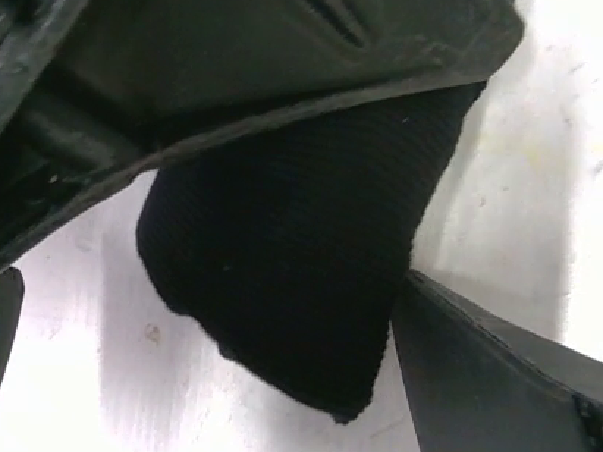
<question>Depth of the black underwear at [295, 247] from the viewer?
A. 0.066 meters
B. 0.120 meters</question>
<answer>B</answer>
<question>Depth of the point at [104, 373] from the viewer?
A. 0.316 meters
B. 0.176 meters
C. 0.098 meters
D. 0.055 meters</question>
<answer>B</answer>
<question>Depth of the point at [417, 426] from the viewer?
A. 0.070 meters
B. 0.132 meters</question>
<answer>B</answer>
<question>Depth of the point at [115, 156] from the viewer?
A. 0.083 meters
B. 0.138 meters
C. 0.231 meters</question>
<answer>A</answer>
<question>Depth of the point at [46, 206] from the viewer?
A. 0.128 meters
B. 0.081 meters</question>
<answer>B</answer>
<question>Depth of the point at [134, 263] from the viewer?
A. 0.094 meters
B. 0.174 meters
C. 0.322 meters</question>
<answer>B</answer>
